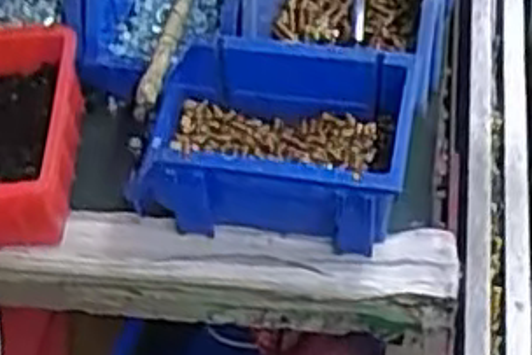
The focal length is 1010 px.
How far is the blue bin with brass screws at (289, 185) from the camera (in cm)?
60.3
